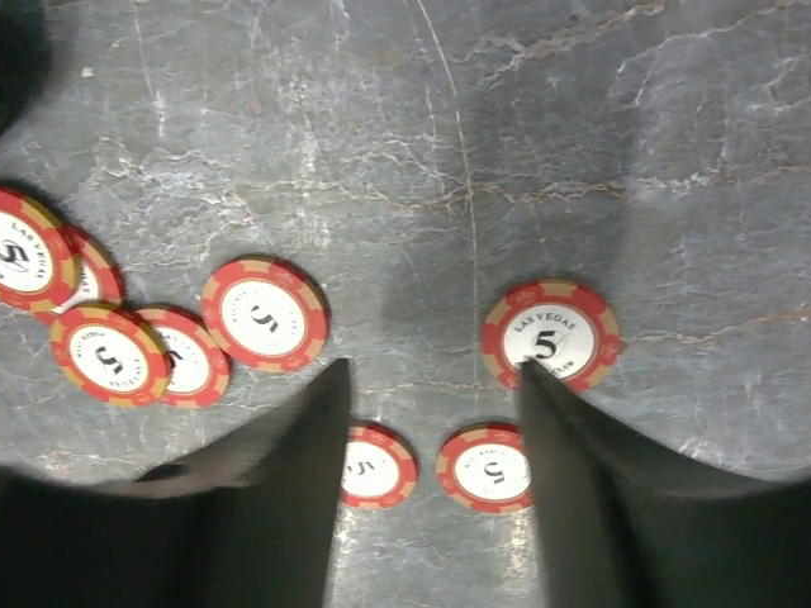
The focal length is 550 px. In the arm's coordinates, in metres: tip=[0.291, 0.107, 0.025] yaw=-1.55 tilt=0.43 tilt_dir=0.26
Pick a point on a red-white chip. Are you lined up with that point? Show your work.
Red-white chip: pixel (482, 468)
Spot straight below the gripper: (442, 333)
Error right in the image ≈ 0.014 m
Error up in the image ≈ -0.052 m
Image right, in the arm's axes = (cos(yaw), sin(yaw)) = (cos(-1.55), sin(-1.55)) = (0.021, -1.000)
Image up, in the arm's axes = (-sin(yaw), cos(yaw)) = (1.000, 0.021)
Move = error right × image right + error up × image up = 0.014 × (0.021, -1.000) + (-0.052) × (1.000, 0.021) = (-0.052, -0.015) m
Target = tip + move = (0.291, 0.107) + (-0.052, -0.015) = (0.239, 0.092) m
Length of the move = √((-0.052)² + (-0.015)²) = 0.054 m
Lined up (within 0.02 m)? 0.054 ≥ 0.02, so no
